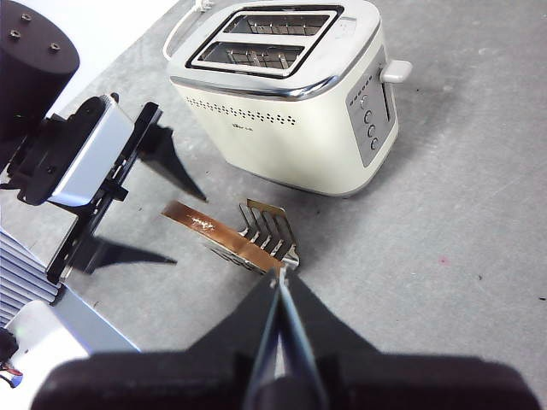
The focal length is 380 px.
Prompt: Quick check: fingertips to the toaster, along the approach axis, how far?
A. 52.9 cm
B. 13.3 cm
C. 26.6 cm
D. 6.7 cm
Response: C.

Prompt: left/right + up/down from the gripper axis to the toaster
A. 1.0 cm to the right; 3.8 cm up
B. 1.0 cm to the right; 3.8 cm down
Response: A.

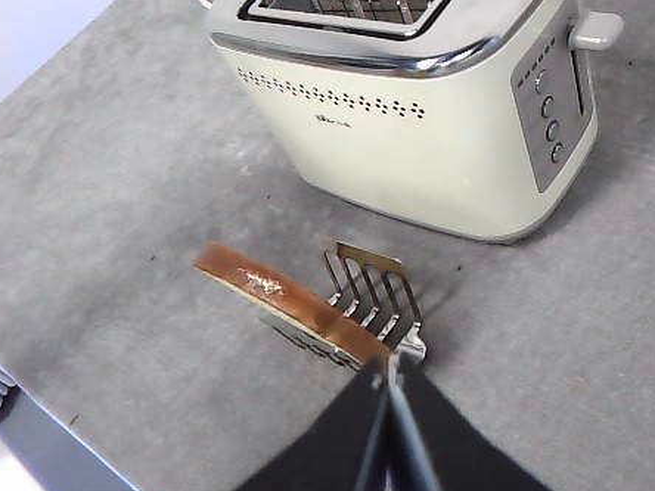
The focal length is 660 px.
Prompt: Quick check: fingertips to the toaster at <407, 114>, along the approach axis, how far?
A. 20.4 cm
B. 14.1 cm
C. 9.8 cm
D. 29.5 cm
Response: D.

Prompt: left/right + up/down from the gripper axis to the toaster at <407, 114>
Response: 1.1 cm to the right; 0.1 cm up.

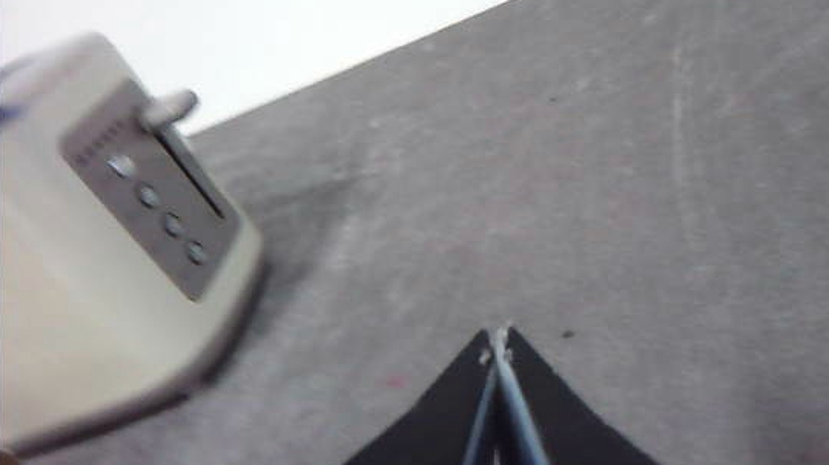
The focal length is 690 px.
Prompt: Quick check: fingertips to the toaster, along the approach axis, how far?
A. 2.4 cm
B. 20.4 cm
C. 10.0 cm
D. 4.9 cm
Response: B.

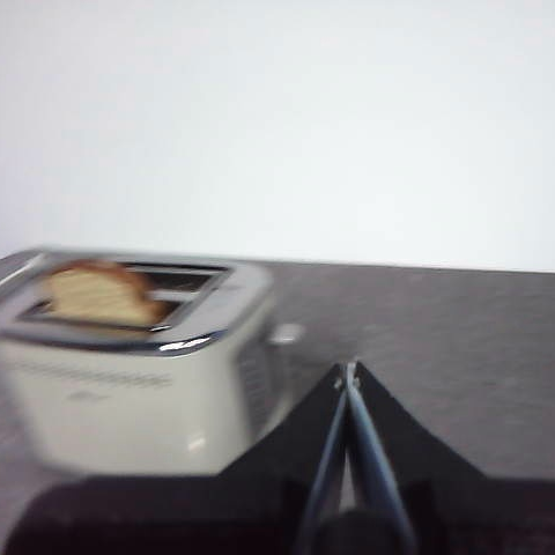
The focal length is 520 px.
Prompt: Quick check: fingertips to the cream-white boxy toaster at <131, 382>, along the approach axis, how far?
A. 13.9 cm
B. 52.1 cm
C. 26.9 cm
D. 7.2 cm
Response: C.

